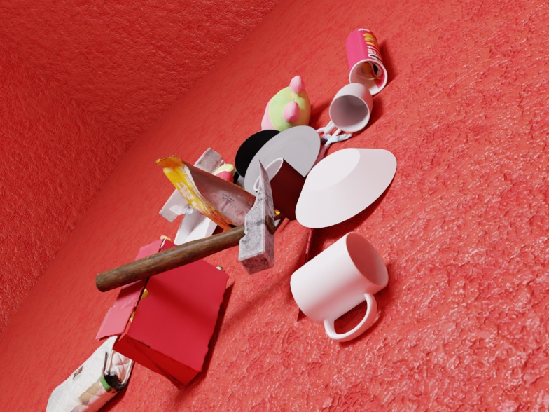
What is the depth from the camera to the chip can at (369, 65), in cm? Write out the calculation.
Edges: (365, 28), (371, 94)
True size parallel to the image plane: about 13.2 cm
Size in pixels = sqrt((371 - 365)^2 + (94 - 28)^2) = 66 px
Focal length: about 640 px
Distance = focal length * true size / size in pixels = 640 * 13.2 / 66 = 128.0 cm
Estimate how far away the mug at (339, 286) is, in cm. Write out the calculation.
Edges: (304, 313), (381, 257)
True size parallel to the image plane: about 11.1 cm
Size in pixels = sqrt((381 - 304)^2 + (313 - 257)^2) = 95 px
Distance = focal length * true size / size in pixels = 640 * 11.1 / 95 = 74.8 cm
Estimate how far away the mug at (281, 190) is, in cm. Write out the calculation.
Edges: (246, 174), (295, 217)
True size parallel to the image plane: about 11.1 cm
Size in pixels = sqrt((295 - 246)^2 + (217 - 174)^2) = 65 px
Distance = focal length * true size / size in pixels = 640 * 11.1 / 65 = 109.3 cm
